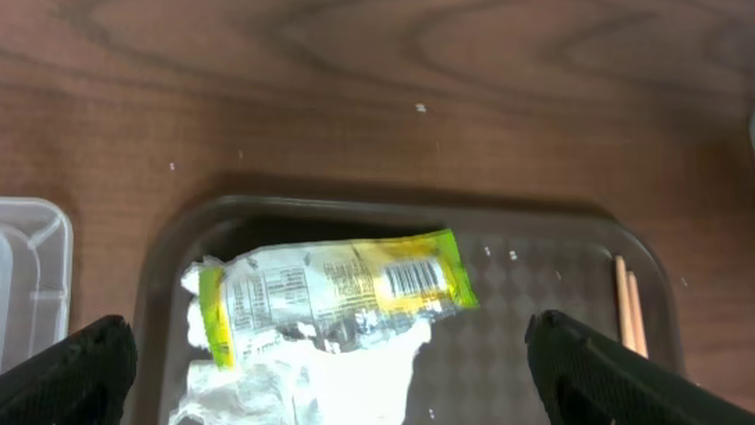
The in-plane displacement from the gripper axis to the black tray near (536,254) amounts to 0.126 m to the right and 0.088 m down.
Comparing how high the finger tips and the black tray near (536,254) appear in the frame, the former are lower.
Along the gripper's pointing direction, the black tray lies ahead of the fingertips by 0.153 m.
